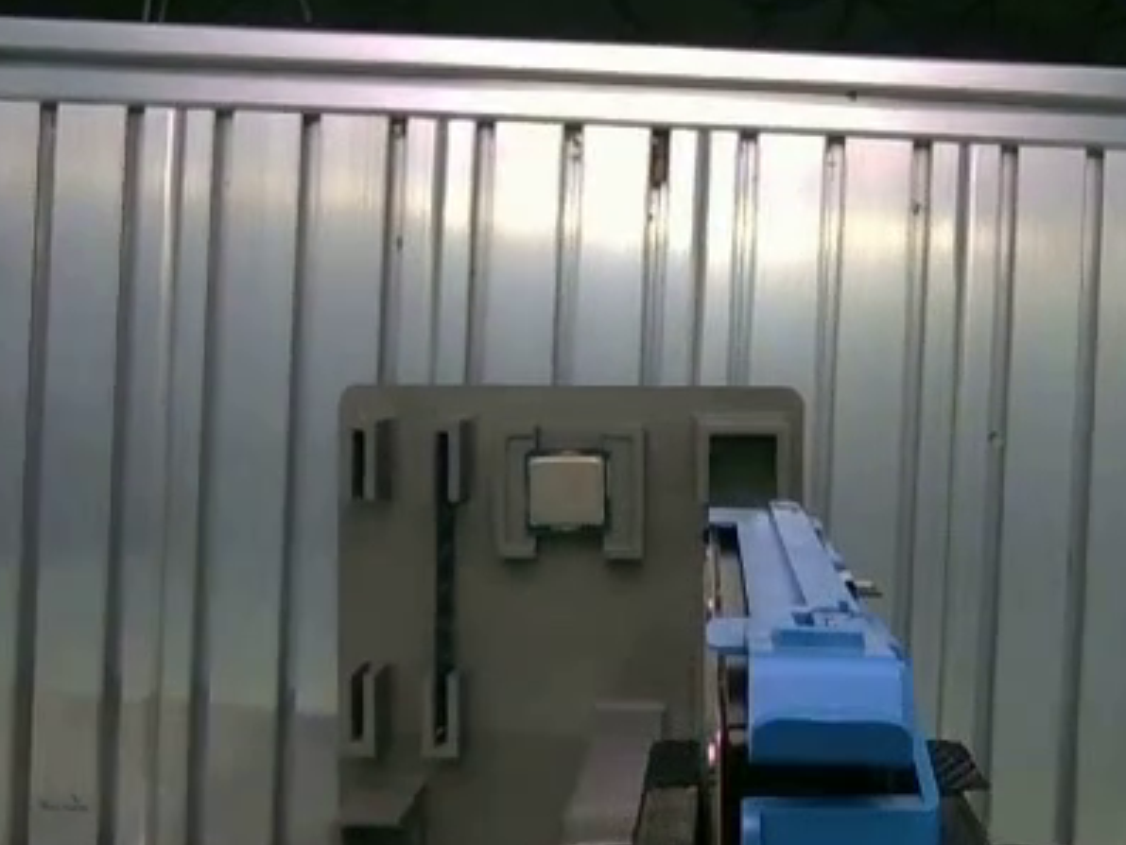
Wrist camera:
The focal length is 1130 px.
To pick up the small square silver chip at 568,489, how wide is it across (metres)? about 0.033 m
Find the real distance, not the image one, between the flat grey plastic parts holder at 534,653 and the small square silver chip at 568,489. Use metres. about 0.078 m
